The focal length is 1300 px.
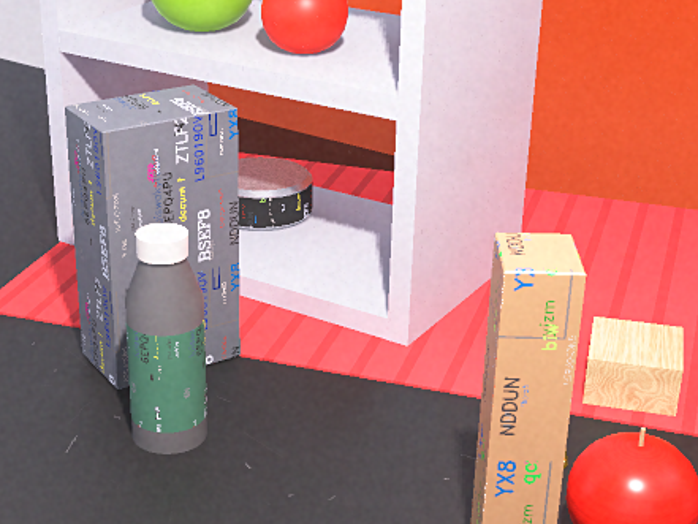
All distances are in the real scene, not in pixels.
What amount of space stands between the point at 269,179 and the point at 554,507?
0.487 m

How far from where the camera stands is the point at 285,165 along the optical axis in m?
1.077

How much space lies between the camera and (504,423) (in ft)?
1.988

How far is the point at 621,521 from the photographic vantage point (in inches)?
26.12

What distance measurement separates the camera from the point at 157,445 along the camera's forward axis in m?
0.773

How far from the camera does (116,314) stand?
815 millimetres

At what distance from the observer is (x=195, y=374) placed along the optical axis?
30.02 inches

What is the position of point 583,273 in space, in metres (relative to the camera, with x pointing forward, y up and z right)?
(0.574, -0.005, 0.102)

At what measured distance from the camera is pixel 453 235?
3.041 feet

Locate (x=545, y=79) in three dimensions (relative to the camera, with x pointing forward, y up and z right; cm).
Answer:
(148.2, 20.5, 22.0)

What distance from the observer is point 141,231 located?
740mm
